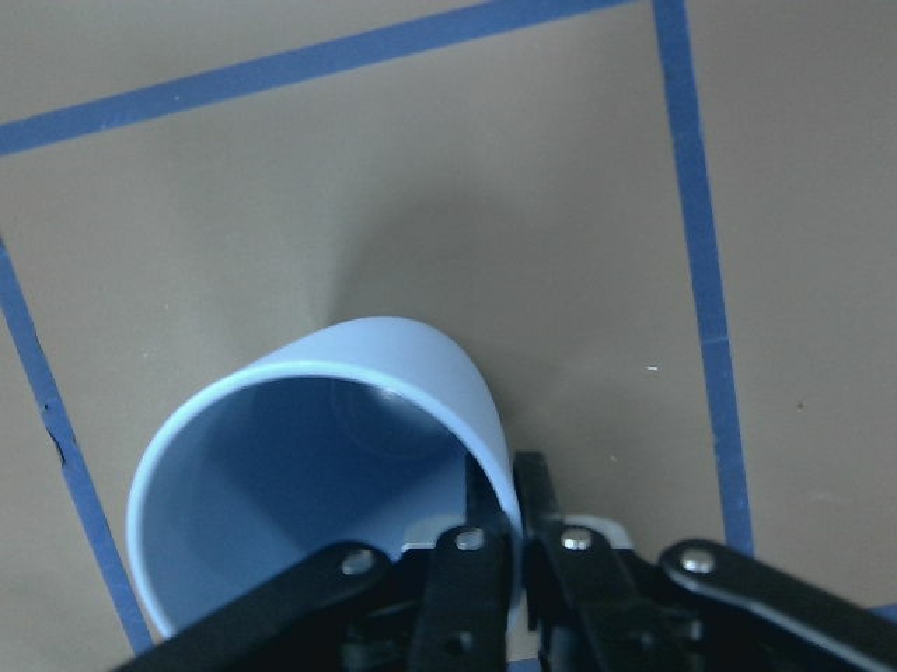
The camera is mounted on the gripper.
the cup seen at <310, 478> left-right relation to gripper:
Left.
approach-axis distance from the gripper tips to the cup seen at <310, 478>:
4.1 cm.
